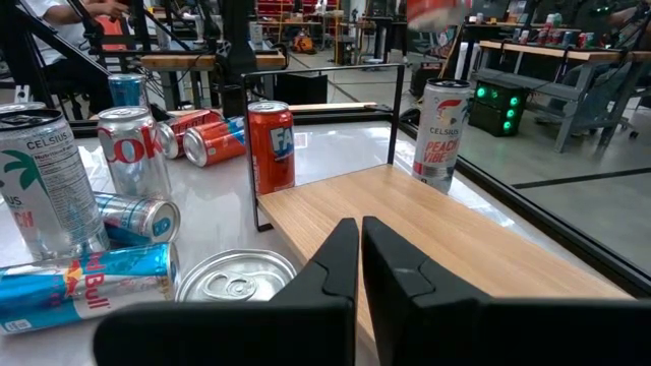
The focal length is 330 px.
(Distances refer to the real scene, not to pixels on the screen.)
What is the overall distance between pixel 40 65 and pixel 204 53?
1.68 m

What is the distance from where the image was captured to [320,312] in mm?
36

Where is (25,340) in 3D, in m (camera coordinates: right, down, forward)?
(-0.228, 0.120, 0.253)

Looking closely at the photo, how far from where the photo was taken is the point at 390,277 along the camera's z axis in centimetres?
7.9

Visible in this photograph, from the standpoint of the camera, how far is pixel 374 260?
9.2 centimetres

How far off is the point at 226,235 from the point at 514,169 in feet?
9.69

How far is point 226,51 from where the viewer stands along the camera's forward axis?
2.123ft

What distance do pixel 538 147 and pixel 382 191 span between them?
11.608 feet

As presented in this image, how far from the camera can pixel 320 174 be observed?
54.3 centimetres

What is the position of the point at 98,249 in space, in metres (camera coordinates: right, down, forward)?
(-0.212, 0.062, 0.309)

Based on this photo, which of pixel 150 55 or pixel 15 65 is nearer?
pixel 15 65

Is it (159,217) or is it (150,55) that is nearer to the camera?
(159,217)

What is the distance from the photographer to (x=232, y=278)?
1.046 feet

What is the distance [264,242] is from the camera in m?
0.38

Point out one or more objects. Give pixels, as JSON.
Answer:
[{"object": "rail", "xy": [393, 117]}]

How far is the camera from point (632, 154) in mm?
3192

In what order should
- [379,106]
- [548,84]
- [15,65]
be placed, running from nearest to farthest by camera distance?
[15,65] < [379,106] < [548,84]

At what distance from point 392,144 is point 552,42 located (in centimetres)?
372.6
